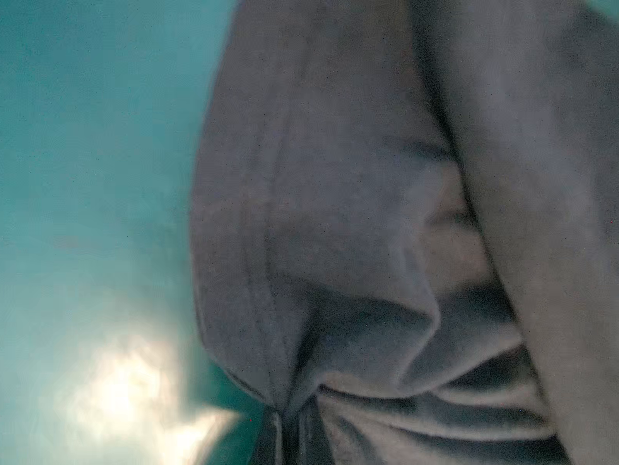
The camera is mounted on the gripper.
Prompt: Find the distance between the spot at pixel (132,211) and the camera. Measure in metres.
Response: roughly 0.076 m

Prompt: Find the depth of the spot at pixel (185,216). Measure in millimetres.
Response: roughly 80 mm

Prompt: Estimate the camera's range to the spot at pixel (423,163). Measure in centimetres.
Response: roughly 8.6 cm

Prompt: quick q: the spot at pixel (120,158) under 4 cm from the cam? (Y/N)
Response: N

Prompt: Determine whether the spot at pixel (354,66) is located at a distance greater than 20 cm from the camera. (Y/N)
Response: N

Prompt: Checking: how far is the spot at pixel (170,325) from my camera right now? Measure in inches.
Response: roughly 3.3 in

